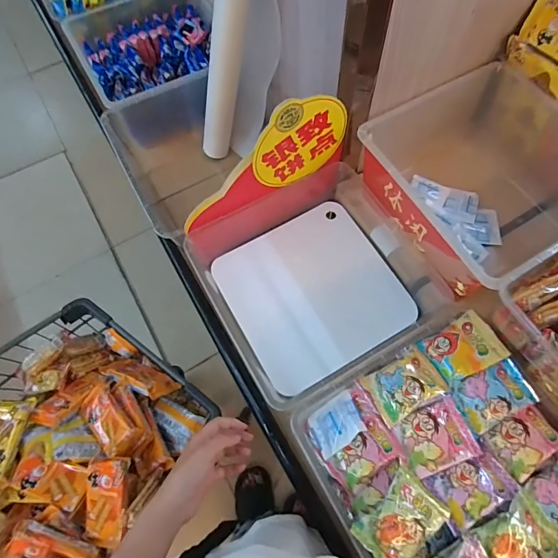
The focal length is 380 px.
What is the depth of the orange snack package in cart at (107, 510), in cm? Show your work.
Opposite edges: (108, 459), (105, 548)
Actual size ≈ 13.2 cm
Apparent size = √((108 − 105)² + (548 − 459)²) = 89 px
Depth = focal length × actual size / apparent size = 380 × 13.2 / 89 = 56.4 cm
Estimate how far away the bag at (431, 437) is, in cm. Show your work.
Opposite edges: (419, 408), (450, 467)
Actual size ≈ 8.4 cm
Apparent size = √((450 − 419)² + (467 − 408)²) = 67 px
Depth = focal length × actual size / apparent size = 380 × 8.4 / 67 = 47.6 cm
